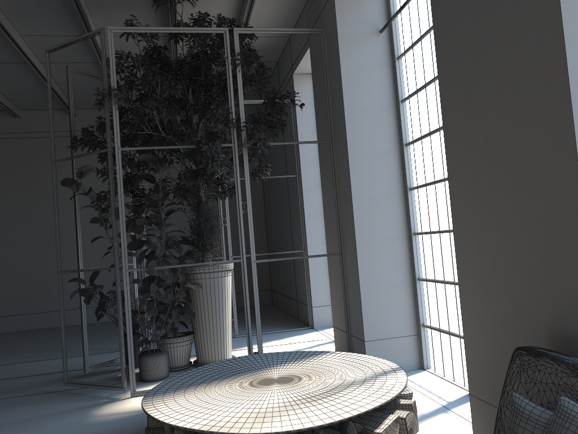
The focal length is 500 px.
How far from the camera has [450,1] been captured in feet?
9.18

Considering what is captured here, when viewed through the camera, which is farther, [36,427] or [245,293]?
[245,293]

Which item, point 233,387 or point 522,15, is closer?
point 522,15

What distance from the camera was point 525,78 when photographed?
2248mm

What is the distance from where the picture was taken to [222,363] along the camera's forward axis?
3898 mm

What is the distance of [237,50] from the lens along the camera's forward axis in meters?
4.91

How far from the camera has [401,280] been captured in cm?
469

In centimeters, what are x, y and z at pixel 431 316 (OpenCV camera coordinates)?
(128, 89, 448)

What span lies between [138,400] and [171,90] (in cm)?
290

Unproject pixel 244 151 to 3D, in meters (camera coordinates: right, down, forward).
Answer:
(-0.43, -0.64, 4.85)

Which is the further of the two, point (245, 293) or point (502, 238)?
point (245, 293)

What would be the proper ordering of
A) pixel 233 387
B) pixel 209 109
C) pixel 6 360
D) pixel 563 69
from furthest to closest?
1. pixel 6 360
2. pixel 209 109
3. pixel 233 387
4. pixel 563 69

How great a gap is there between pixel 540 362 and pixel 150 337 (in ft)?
18.9

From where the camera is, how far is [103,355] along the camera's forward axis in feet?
21.6

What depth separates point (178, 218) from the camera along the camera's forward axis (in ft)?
34.2

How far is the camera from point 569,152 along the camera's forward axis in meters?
2.03

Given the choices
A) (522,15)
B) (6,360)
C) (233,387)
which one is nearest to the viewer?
(522,15)

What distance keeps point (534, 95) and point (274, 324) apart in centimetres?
631

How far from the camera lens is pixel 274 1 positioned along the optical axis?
6.36 m

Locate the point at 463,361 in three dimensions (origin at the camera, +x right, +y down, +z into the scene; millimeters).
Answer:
(1397, 1158, 4003)

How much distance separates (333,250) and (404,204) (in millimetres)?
973

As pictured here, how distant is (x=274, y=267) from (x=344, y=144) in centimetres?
577

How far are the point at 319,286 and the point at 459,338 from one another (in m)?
3.39
